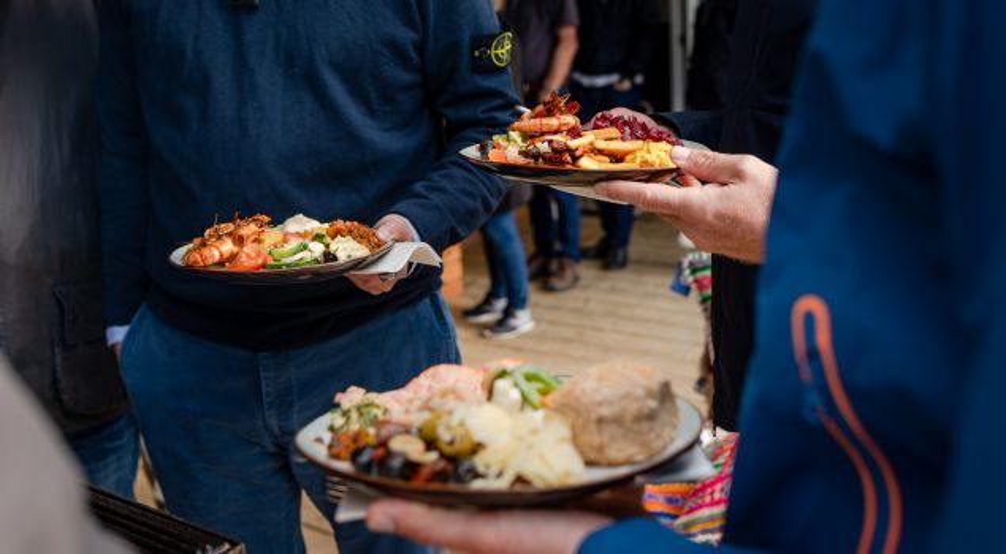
<question>Judging from the image, how far is the plate of food at (504, 432) from the dark rimmed plate at (495, 496) (mm)?</question>
<answer>56 mm.</answer>
<question>How long would the plate of food at (504, 432) be if I held it up to a ruler (mm)?</question>
<answer>263 mm.</answer>
<question>How long is the dark rimmed plate at (495, 496), measured along its longest visible side (mm)?</question>
<answer>247 mm.</answer>
